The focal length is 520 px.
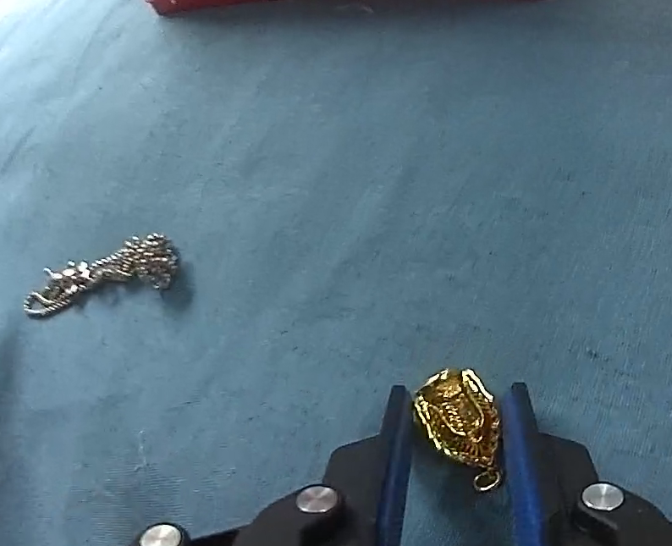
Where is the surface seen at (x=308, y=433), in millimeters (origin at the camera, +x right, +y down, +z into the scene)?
(-9, 44, 138)

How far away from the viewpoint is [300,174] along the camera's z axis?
0.178 m

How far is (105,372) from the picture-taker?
0.580 feet

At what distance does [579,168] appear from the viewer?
0.140 m

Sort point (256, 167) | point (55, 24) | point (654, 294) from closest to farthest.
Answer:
point (654, 294), point (256, 167), point (55, 24)

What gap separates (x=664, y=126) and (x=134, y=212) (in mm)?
199

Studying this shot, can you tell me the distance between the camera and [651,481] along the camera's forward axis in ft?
0.326

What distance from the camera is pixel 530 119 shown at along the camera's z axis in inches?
6.03

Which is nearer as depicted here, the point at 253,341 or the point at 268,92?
the point at 253,341

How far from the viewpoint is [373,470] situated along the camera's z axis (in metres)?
0.089

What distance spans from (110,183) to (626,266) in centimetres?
21.0

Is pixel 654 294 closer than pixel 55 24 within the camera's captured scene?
Yes

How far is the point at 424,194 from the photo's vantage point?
0.156 metres

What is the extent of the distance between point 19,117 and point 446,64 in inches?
11.55

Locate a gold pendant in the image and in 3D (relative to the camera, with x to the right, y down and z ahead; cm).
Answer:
[459, 419], at (2.8, 3.5, 11.8)

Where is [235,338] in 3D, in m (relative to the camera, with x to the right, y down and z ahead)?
(-0.032, 0.020, 0.160)

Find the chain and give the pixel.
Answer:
[106, 275]

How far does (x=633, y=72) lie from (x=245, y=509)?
0.610 feet

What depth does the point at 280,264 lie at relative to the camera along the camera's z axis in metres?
0.165
